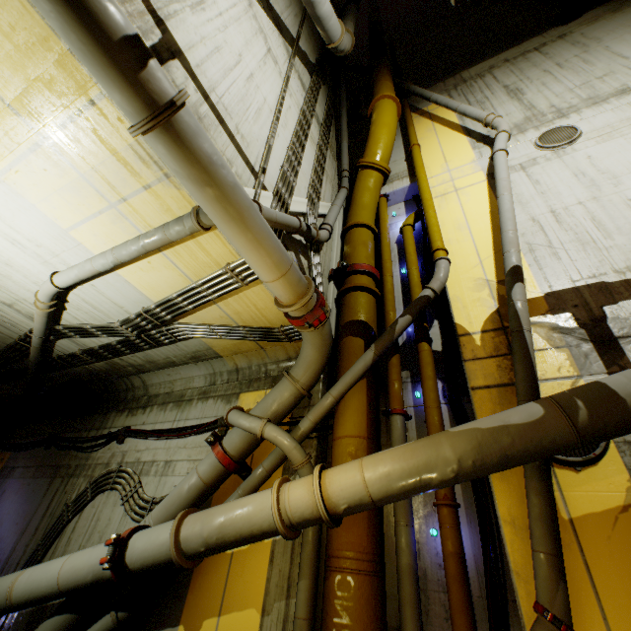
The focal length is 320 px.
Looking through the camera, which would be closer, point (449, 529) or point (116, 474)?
point (449, 529)

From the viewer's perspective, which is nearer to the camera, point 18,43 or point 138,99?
point 138,99

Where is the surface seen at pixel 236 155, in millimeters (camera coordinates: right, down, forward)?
(-1154, -2329, 4586)

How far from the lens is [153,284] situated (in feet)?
17.1

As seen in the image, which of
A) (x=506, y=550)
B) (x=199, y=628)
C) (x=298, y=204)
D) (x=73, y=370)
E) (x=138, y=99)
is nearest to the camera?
(x=138, y=99)

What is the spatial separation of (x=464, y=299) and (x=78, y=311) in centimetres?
715

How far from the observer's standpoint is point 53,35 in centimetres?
276

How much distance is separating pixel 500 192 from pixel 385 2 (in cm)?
2630

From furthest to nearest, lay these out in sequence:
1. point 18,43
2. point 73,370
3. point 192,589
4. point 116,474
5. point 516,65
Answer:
1. point 516,65
2. point 73,370
3. point 116,474
4. point 192,589
5. point 18,43

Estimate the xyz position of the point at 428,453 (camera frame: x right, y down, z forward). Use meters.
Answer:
(1.14, 1.39, 3.18)

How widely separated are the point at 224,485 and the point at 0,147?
218 inches

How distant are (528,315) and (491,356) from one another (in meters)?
0.76

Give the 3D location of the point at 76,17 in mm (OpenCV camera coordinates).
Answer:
(-1678, -2094, 2215)

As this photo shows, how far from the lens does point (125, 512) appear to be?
19.7 feet

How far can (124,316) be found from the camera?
6.02 m

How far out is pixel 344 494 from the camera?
131 inches

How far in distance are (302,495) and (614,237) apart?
603cm

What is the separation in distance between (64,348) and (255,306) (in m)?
5.17

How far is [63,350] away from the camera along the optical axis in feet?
24.0

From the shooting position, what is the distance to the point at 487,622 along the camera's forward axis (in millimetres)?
3441

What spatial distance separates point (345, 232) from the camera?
7988mm

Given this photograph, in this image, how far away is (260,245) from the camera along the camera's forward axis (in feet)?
12.1

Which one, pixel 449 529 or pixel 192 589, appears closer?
pixel 449 529
